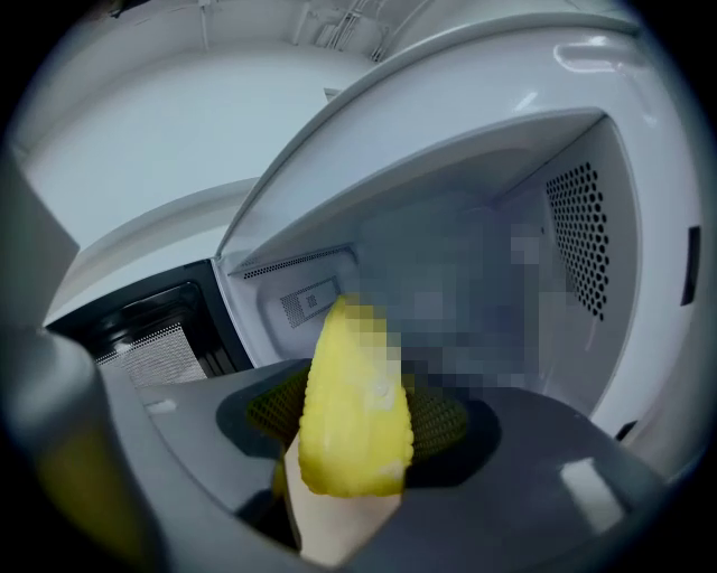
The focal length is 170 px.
Along the viewing direction, how far away is the corn seen at [350, 403] in cm? Just the number. Answer: 6.9
For the log: distance between the corn seen at [350, 403] and the surface at [253, 279] in cm? Just the number. Answer: 19.8
Work out how far the surface at [253, 279] is from the camera's viewpoint. (Unit: cm) Just the number. Answer: 20.1
The surface at [304, 227] is how far from the camera in cm? Just the number. Answer: 8.9
